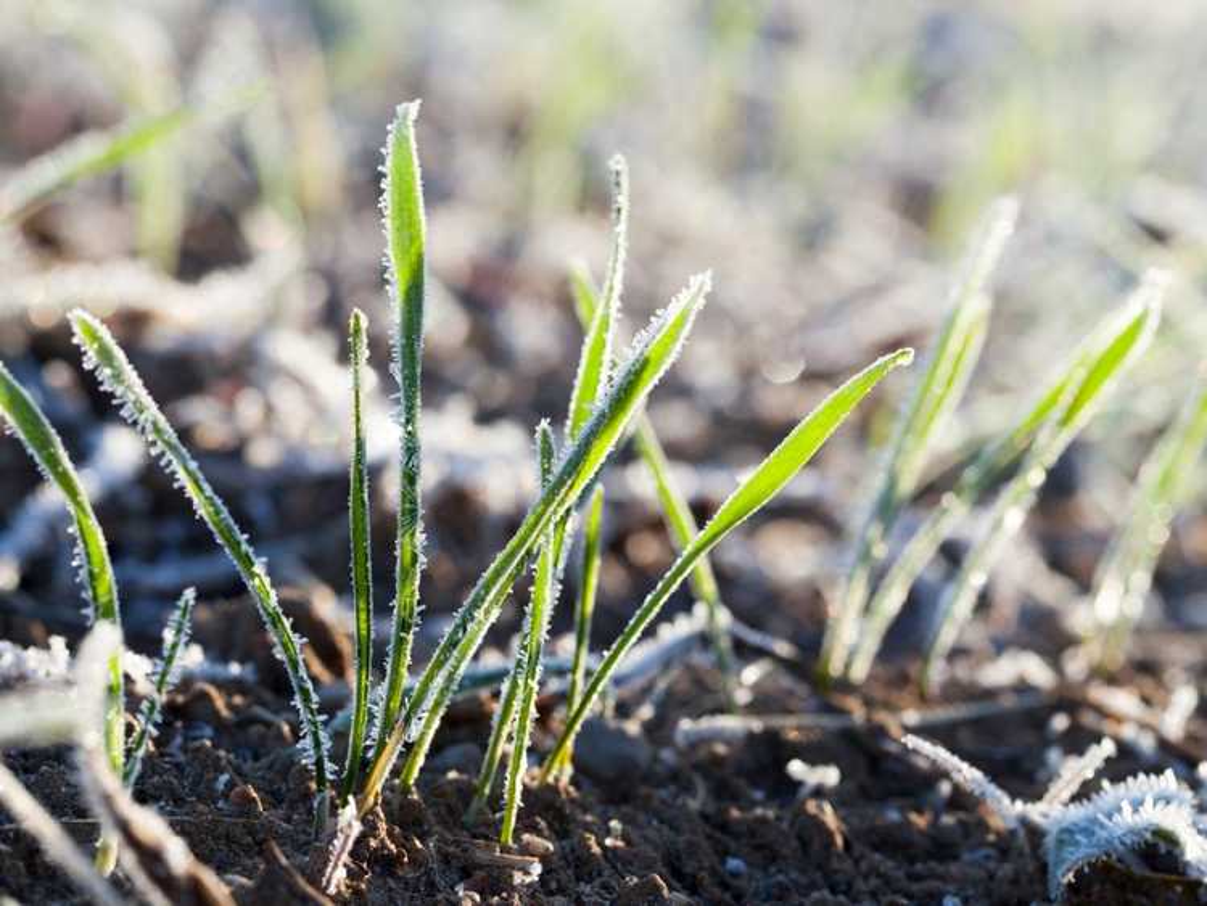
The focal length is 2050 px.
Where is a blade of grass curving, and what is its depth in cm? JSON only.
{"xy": [407, 382], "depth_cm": 28.1}
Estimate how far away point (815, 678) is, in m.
0.387
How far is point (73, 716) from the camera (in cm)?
22.9
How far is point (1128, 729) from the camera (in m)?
0.384
